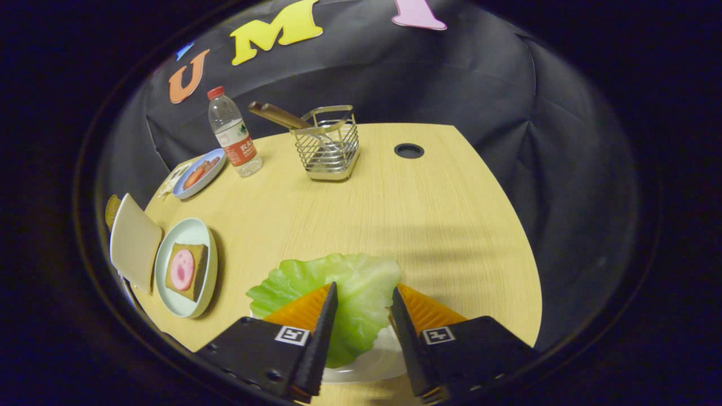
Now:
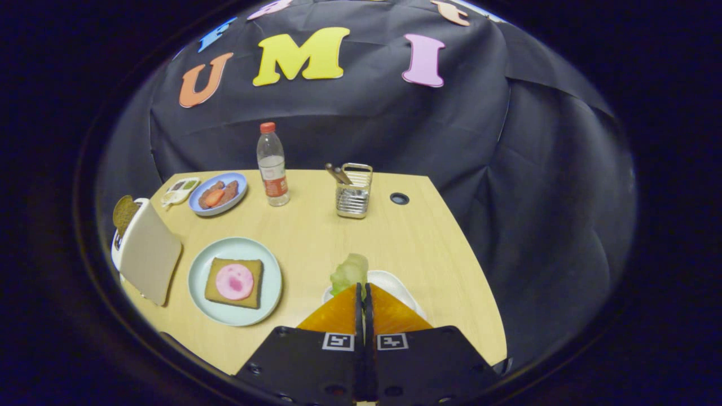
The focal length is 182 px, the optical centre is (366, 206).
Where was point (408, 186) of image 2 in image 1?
[423, 136]
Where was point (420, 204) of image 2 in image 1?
[440, 156]
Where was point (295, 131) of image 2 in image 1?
[281, 94]
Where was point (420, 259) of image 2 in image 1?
[429, 251]
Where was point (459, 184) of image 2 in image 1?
[498, 141]
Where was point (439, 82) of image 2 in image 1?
[440, 25]
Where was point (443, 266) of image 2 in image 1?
[471, 266]
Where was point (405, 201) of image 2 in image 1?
[417, 153]
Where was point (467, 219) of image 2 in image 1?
[510, 187]
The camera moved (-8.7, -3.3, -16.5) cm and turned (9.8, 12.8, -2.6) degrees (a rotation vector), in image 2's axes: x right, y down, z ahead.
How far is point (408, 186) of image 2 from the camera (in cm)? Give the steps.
Same point in image 1: (423, 136)
Lens distortion: too large to triangulate
Depth by eye ≈ 57.8 cm
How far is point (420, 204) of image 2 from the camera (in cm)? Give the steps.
Same point in image 1: (440, 156)
Lens distortion: too large to triangulate
Depth by eye ≈ 50.6 cm
